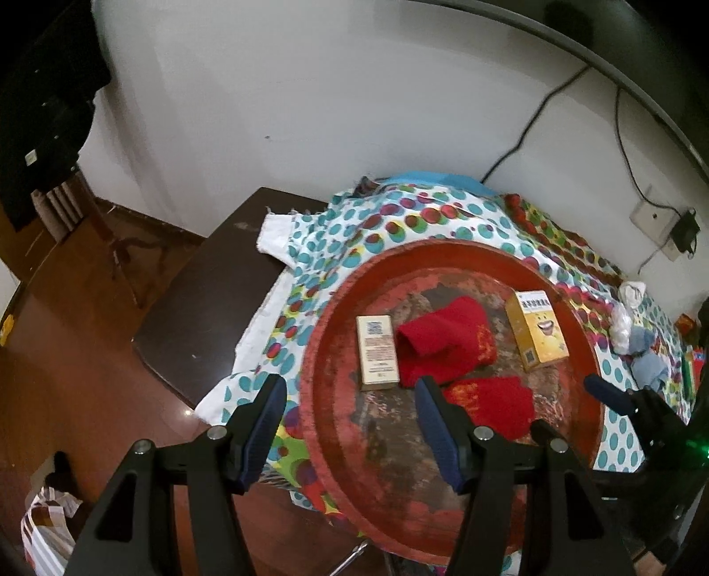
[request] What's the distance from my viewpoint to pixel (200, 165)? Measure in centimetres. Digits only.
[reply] 65.0
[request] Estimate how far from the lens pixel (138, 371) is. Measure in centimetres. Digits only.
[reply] 80.2
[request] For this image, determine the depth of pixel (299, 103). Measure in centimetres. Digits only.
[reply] 40.4
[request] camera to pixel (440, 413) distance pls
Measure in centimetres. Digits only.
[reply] 8.6
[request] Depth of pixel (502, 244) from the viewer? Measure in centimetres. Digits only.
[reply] 31.5
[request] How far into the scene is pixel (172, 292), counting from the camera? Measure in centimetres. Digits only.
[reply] 45.0
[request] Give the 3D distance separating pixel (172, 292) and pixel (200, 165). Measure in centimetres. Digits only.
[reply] 45.7
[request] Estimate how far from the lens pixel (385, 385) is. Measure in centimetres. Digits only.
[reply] 22.1
